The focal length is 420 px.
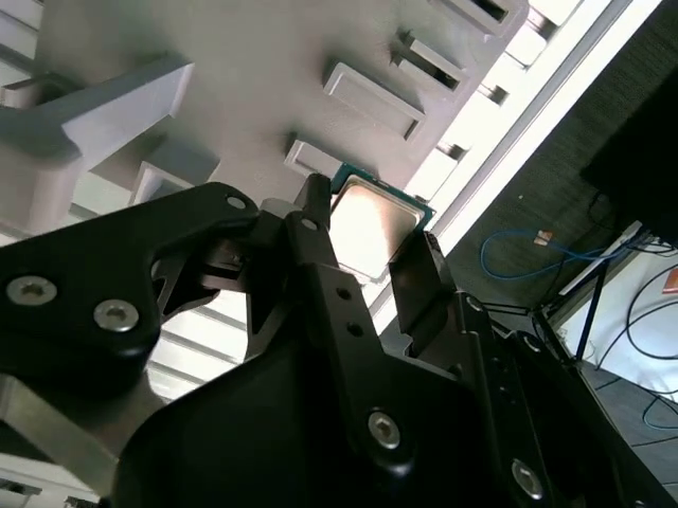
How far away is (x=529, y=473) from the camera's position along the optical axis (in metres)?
0.07

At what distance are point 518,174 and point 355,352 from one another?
4.018 feet

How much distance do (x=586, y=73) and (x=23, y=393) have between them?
28.3cm

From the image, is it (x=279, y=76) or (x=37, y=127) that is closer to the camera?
(x=37, y=127)

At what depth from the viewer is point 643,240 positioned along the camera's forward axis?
1108 mm

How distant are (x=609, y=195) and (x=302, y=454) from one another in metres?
1.21

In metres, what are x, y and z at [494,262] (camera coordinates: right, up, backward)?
(0.497, -0.036, -1.332)

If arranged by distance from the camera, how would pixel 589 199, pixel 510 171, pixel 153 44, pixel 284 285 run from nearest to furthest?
pixel 284 285, pixel 153 44, pixel 510 171, pixel 589 199

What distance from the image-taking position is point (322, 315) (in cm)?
8.0

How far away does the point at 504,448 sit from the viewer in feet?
0.23

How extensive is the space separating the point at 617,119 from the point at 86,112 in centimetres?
127.4

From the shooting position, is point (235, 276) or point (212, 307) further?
point (212, 307)

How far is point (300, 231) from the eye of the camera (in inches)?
4.30

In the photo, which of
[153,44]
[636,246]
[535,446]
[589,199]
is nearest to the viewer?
[535,446]

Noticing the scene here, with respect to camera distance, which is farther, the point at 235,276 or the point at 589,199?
the point at 589,199

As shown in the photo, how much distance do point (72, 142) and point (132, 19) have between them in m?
0.13

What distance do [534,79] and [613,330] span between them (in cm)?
134.2

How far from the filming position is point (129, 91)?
0.17 m

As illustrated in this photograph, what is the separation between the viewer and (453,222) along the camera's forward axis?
285 mm

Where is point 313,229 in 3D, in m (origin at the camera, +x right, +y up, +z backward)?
(-0.007, 0.006, -0.115)

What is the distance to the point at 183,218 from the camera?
94mm

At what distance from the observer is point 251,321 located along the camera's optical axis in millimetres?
110

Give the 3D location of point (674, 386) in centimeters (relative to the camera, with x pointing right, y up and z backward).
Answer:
(117.3, -47.2, -144.6)
